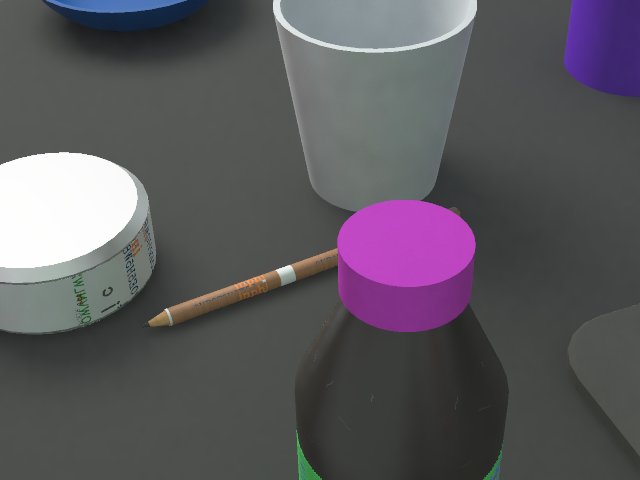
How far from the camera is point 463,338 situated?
239 mm

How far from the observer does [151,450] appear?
37.8cm

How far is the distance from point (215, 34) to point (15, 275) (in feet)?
0.840

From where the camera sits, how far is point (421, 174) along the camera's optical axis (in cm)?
47.4

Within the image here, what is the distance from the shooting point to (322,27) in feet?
1.598

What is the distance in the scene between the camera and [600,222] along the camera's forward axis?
0.472 metres

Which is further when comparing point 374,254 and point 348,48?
point 348,48

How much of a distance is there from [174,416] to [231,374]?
28 mm

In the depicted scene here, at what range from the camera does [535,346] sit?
0.414 m

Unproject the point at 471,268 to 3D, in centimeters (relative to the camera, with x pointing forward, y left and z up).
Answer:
(22.9, -3.3, -0.6)

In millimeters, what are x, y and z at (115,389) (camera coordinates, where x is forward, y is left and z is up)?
(401, 77, -56)

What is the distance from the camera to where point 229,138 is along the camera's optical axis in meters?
0.531

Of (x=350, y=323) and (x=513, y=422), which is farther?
(x=513, y=422)

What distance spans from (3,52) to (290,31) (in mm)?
243

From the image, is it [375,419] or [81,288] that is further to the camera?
[81,288]

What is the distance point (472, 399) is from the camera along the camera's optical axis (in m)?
0.242

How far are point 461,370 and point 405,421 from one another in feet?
0.056
